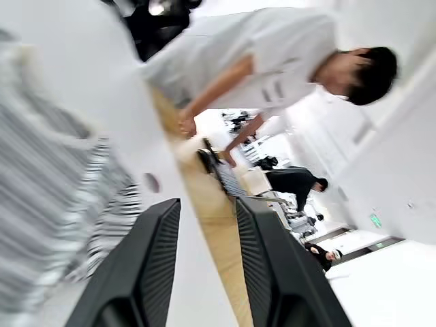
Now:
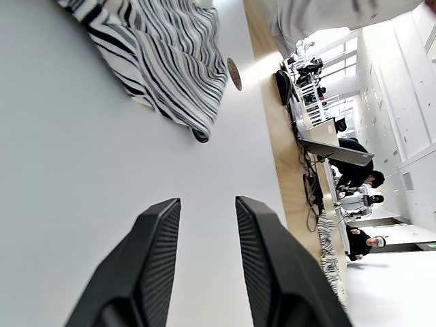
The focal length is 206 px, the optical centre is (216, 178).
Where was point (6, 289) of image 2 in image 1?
out of view
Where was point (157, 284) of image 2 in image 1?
on the gripper
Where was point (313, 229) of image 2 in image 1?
hidden
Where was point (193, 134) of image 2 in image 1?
hidden
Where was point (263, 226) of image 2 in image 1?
on the gripper
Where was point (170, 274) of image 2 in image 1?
on the gripper
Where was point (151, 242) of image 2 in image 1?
on the gripper
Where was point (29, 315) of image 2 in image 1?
out of view
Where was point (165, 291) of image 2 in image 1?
on the gripper
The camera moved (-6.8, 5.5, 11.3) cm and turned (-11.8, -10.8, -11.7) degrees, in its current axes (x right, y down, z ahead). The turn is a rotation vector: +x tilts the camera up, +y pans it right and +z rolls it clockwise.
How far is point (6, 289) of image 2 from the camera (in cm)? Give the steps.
Match in image 1: out of view, so can't triangulate
Estimated depth: about 7.5 cm
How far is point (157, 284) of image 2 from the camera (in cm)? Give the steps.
Match in image 1: it moves with the camera, so can't triangulate
Estimated depth: about 6.7 cm
